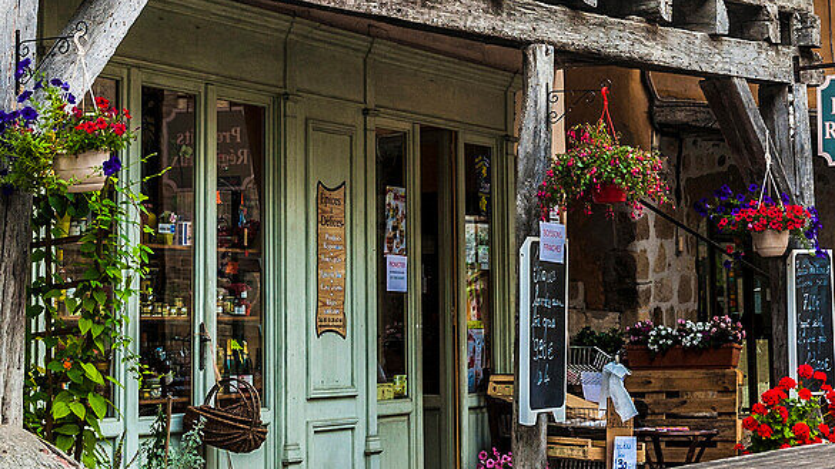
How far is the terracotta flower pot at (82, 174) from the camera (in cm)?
623.0
